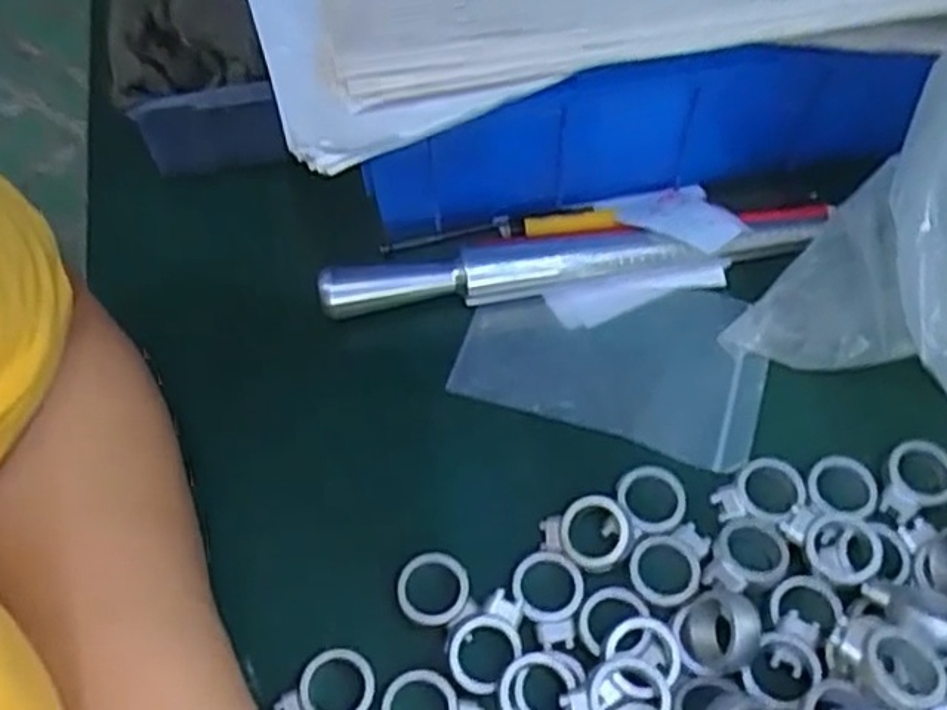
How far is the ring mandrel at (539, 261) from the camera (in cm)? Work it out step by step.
Edges: (320, 297), (822, 226)
Real size ~ 21.8 cm
Size in pixels = sqrt((822 - 320)**2 + (297 - 226)**2) = 507 px
Focal length ~ 910 px
Depth = focal length * real size / size in pixels = 910 * 21.8 / 507 = 39.1 cm
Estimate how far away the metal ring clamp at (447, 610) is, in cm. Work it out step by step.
Edges: (432, 551), (432, 627)
Real size ~ 2.7 cm
Size in pixels = 627 - 551 = 76 px
Depth = focal length * real size / size in pixels = 910 * 2.7 / 76 = 32.3 cm
